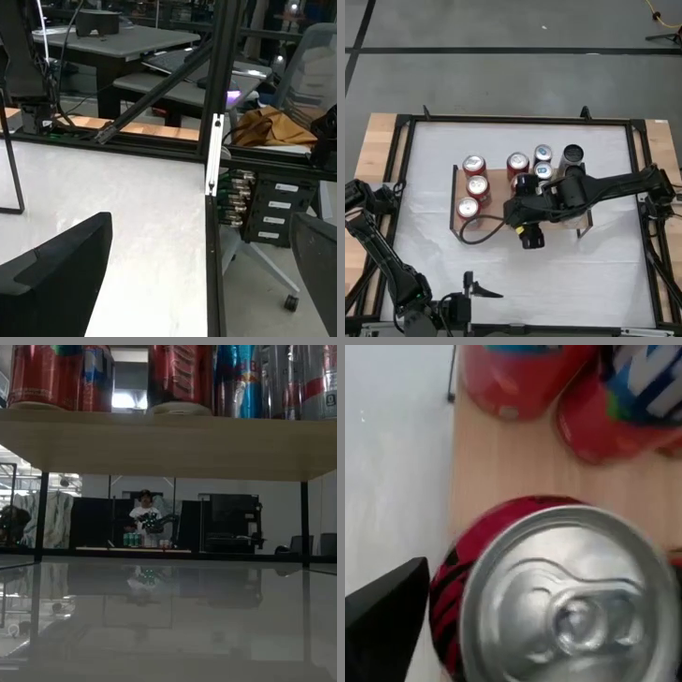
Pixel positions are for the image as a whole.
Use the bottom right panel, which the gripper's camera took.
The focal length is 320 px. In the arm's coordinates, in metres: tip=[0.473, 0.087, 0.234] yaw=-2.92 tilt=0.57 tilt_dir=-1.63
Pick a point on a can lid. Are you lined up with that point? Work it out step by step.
Can lid: pixel (567, 605)
Where the gripper would land: (535, 576)
Error right in the image ~ -0.002 m
Error up in the image ~ -0.007 m
Image right, in the arm's axes = (cos(yaw), sin(yaw)) = (cos(-2.92), sin(-2.92)) = (-0.976, -0.220)
Image up, in the arm's axes = (-sin(yaw), cos(yaw)) = (0.220, -0.976)
Move = error right * image right + error up * image up = -0.002 * (-0.976, -0.220) + (-0.007) * (0.220, -0.976) = (0.000, 0.007) m
Target = tip + move = (0.473, 0.087) + (0.000, 0.007) = (0.473, 0.094) m
Length of the move = sqrt(0.000**2 + 0.007**2) = 0.007 m
Lined up (within 0.02 m)? 0.007 < 0.02, so yes
